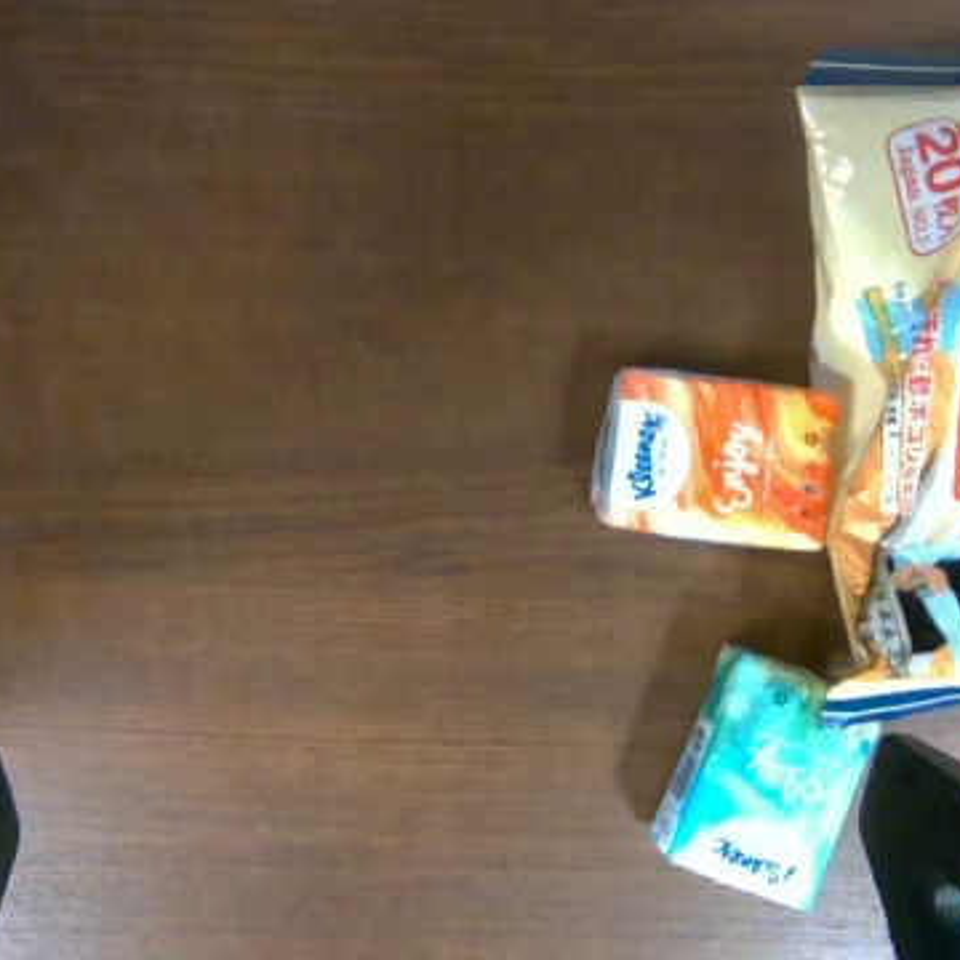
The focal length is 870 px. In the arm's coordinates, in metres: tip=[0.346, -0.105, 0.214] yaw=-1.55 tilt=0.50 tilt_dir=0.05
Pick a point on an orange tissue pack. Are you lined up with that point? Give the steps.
Orange tissue pack: pixel (713, 444)
Spot straight below the gripper: (450, 602)
Gap right in the image ~ 0.088 m
Gap up in the image ~ 0.056 m
Image right, in the arm's axes = (cos(yaw), sin(yaw)) = (cos(-1.55), sin(-1.55)) = (0.021, -1.000)
Image up, in the arm's axes = (-sin(yaw), cos(yaw)) = (1.000, 0.021)
Move = gap right * image right + gap up * image up = 0.088 * (0.021, -1.000) + 0.056 * (1.000, 0.021) = (0.058, -0.087) m
Goal = tip + move = (0.346, -0.105) + (0.058, -0.087) = (0.404, -0.192) m
Length of the move = sqrt(0.058**2 + (-0.087)**2) = 0.105 m
Lined up (within 0.02 m)? 0.105 >= 0.02, so no
